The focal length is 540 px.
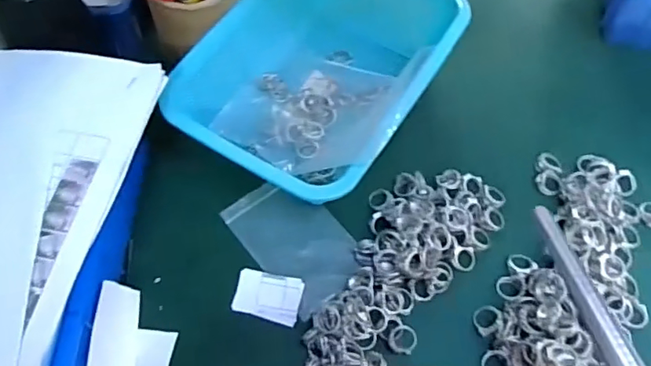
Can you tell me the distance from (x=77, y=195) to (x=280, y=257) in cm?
17.7

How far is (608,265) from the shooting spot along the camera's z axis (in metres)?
0.441

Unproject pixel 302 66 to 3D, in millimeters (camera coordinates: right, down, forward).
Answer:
(-24, -121, 556)

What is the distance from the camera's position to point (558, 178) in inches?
19.70

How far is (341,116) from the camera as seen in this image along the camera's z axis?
0.528 m

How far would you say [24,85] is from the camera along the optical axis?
1.364 feet

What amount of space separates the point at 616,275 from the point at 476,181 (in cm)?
13.3

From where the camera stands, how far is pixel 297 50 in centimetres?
55.5

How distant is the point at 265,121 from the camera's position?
525mm

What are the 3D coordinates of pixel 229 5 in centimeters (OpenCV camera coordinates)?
(-9.3, -17.1, 51.5)

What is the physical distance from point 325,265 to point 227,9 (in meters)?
0.263

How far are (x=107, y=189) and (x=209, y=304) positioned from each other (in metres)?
0.139

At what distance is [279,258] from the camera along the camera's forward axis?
1.528 ft

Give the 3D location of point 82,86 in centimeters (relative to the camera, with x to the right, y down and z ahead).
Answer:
(-19.1, -7.6, 41.2)

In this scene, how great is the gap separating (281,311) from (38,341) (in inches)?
7.33

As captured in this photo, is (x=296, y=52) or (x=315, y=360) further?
(x=296, y=52)

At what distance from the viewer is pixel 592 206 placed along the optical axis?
1.523 ft

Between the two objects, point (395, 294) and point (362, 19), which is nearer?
point (395, 294)

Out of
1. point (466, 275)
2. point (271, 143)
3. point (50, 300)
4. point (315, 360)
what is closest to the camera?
point (50, 300)

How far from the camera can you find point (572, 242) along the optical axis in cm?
44.7

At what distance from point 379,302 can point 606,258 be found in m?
0.184

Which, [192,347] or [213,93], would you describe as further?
[213,93]

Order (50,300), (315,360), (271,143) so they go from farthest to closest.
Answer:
(271,143), (315,360), (50,300)
